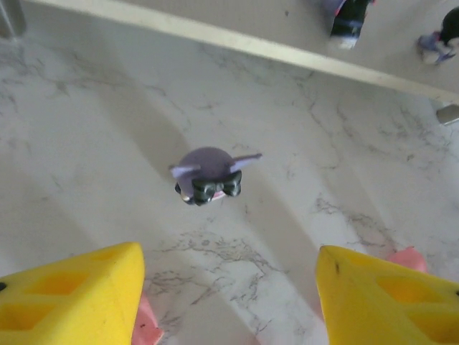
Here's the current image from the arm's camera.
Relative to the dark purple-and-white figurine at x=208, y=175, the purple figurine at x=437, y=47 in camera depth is farther.
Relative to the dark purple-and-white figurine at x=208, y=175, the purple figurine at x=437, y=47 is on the right in the image.
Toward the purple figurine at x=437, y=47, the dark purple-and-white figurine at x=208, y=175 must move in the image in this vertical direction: up.
